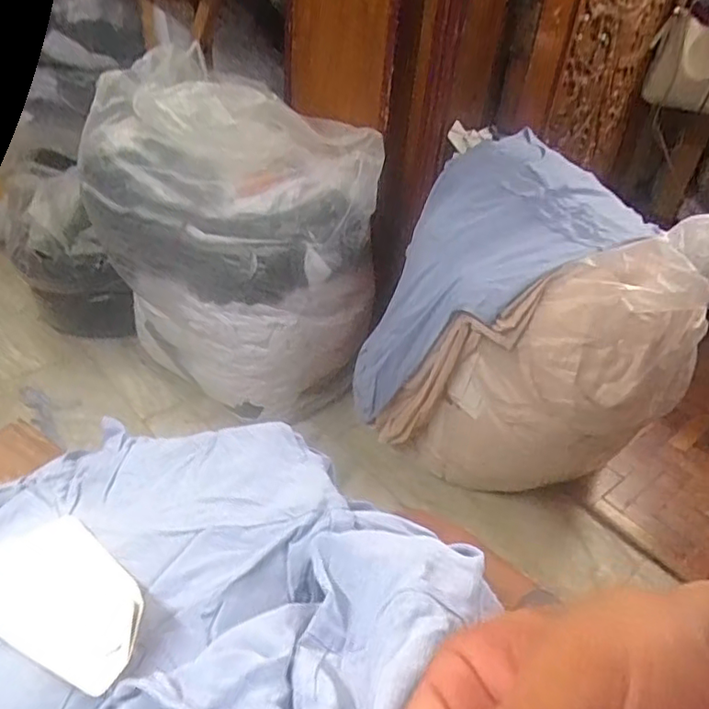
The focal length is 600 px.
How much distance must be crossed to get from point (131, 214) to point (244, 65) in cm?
61.1

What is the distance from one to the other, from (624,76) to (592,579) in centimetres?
126.7

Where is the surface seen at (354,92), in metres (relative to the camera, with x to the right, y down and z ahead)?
(0.001, -0.507, 1.152)

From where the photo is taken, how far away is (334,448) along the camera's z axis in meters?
1.27

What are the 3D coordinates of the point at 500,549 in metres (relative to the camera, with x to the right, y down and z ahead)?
(0.278, 0.370, 1.130)

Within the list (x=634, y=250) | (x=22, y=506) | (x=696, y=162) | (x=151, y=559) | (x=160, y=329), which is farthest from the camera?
(x=696, y=162)

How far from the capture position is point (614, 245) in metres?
0.96

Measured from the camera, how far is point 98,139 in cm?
108.2

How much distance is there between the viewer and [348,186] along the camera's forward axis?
1.06 meters

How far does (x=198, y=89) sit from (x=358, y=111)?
0.32m

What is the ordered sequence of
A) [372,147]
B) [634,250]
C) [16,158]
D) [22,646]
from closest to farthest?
[22,646] → [634,250] → [372,147] → [16,158]

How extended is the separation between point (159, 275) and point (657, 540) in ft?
3.67

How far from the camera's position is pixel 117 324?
1.42 m

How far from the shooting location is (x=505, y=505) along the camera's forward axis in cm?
117.9

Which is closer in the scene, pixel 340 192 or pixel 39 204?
pixel 340 192

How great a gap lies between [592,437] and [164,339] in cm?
88.7

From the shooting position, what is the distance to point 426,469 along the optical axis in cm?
121.8

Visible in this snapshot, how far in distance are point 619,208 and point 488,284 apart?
341 mm

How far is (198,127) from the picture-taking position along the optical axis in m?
1.00

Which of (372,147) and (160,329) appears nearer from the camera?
(372,147)

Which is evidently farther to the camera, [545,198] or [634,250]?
[545,198]

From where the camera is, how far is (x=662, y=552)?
1172 millimetres

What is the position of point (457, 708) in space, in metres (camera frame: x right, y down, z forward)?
(0.033, 0.113, 0.191)
